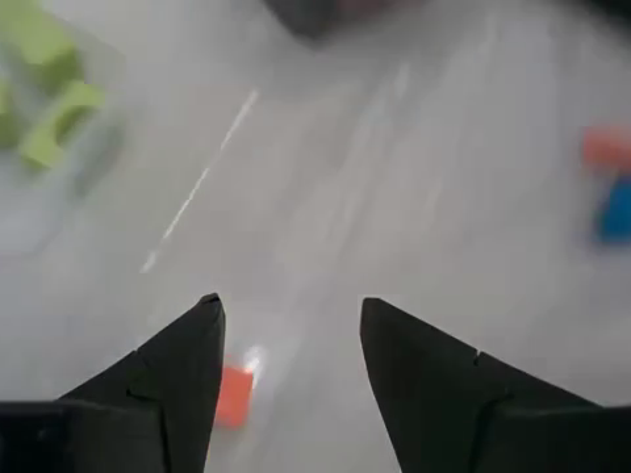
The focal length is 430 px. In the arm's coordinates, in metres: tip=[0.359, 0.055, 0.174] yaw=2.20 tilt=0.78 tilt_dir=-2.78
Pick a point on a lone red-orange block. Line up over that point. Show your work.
Lone red-orange block: at (235, 396)
Spot straight below the gripper: (203, 375)
Offset right in the image ~ 0.012 m
Offset up in the image ~ -0.014 m
Image right, in the arm's axes = (cos(yaw), sin(yaw)) = (cos(2.20), sin(2.20)) = (-0.589, 0.808)
Image up, in the arm's axes = (-sin(yaw), cos(yaw)) = (-0.808, -0.589)
Move = offset right * image right + offset up * image up = 0.012 * (-0.589, 0.808) + (-0.014) * (-0.808, -0.589) = (0.004, 0.018) m
Target = tip + move = (0.359, 0.055) + (0.004, 0.018) = (0.363, 0.073) m
Distance to move = sqrt(0.004**2 + 0.018**2) = 0.018 m
Already lined up (within 0.02 m)? 0.018 < 0.02, so yes
